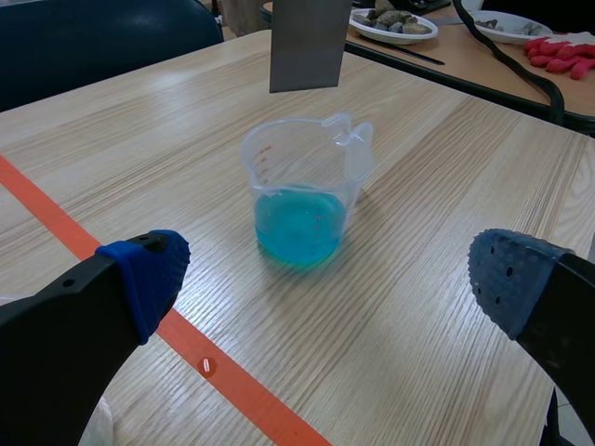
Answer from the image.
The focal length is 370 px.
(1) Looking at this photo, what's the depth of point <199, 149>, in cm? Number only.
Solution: 40.1
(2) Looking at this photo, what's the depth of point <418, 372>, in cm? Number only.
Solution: 24.2
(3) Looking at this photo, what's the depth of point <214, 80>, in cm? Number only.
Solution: 52.0
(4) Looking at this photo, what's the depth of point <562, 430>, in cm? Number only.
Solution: 22.3
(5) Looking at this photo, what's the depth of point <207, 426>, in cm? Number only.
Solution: 21.1
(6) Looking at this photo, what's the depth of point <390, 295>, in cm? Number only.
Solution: 28.4
